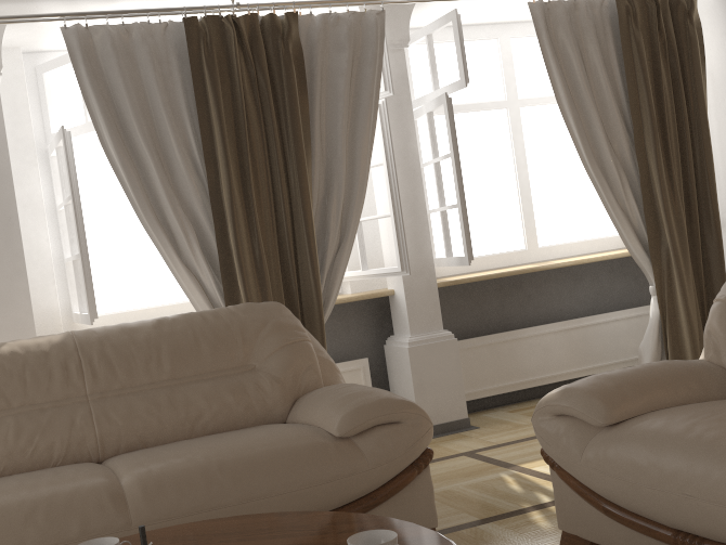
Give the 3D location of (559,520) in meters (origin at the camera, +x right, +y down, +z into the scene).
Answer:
(0.62, 0.79, 3.10)

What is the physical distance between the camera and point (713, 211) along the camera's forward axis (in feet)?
17.7

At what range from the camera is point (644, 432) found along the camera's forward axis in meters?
2.69

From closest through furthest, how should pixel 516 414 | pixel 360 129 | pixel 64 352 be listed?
1. pixel 64 352
2. pixel 360 129
3. pixel 516 414

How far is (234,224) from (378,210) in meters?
1.23

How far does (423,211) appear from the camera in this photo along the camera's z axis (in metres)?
5.23

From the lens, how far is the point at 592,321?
234 inches

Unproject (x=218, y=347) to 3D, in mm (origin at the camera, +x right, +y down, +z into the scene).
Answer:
(-549, 284, 3614)

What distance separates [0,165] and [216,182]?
102 cm

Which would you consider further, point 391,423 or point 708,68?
point 708,68

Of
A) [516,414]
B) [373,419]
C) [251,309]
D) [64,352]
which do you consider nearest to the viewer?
[373,419]

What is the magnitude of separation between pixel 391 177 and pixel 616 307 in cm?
200

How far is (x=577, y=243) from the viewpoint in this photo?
619 cm

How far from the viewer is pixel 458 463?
4.50m

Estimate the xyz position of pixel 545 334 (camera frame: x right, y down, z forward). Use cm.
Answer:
(108, 37, 581)

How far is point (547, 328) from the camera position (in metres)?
5.82

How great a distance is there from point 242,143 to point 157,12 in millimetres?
690

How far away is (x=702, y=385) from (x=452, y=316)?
9.03 ft

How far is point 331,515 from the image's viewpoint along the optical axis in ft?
8.07

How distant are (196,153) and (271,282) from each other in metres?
0.68

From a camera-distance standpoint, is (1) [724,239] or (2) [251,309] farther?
(1) [724,239]

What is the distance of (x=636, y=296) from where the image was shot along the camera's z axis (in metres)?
6.23

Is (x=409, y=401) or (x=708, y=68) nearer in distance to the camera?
(x=409, y=401)
